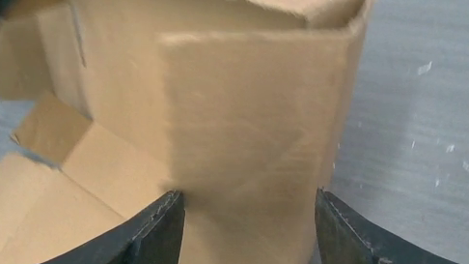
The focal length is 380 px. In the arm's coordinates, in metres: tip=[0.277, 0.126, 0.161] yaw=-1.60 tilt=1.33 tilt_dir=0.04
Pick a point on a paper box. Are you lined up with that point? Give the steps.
Paper box: pixel (214, 60)
Going straight down, the gripper lands at: (254, 207)
Error right in the picture: about 0.001 m
Error up in the picture: about 0.033 m
Picture right, in the arm's axes = (cos(yaw), sin(yaw)) = (cos(-1.60), sin(-1.60)) = (-0.029, -1.000)
Picture up, in the arm's axes = (-sin(yaw), cos(yaw)) = (1.000, -0.029)
Move = error right * picture right + error up * picture up = 0.001 * (-0.029, -1.000) + 0.033 * (1.000, -0.029) = (0.033, -0.002) m
Goal = tip + move = (0.277, 0.126) + (0.033, -0.002) = (0.310, 0.124) m
Length of the move = sqrt(0.033^2 + (-0.002)^2) = 0.033 m
Lined up (within 0.02 m)? 0.033 >= 0.02, so no
